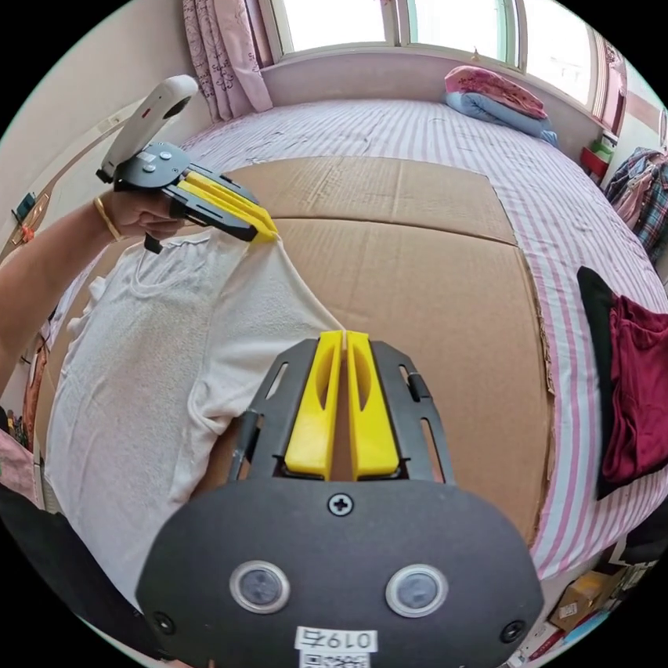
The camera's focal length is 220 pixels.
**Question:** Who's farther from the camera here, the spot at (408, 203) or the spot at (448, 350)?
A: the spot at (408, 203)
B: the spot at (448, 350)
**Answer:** A

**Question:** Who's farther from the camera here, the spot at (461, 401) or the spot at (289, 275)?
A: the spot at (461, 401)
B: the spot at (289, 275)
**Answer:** B

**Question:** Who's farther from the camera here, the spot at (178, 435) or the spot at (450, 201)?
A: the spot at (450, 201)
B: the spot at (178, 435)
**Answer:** A

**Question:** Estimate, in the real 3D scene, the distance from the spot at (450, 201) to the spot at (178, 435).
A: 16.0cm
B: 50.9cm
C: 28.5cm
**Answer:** B

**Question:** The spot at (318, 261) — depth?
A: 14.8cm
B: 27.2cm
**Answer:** B

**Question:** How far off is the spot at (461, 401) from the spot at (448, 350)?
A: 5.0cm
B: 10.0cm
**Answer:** A

